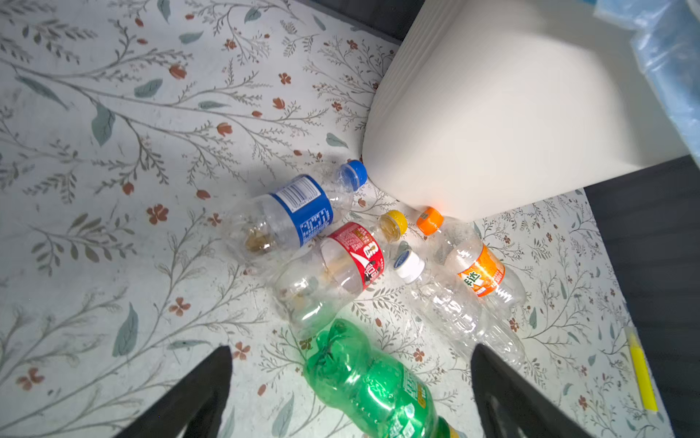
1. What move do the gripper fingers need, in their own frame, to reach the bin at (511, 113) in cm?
The bin at (511, 113) is 11.7 centimetres to the right, 7.2 centimetres up and 12.5 centimetres forward.
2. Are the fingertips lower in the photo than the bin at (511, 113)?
Yes.
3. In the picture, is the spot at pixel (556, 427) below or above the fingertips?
The spot at pixel (556, 427) appears below the fingertips in the picture.
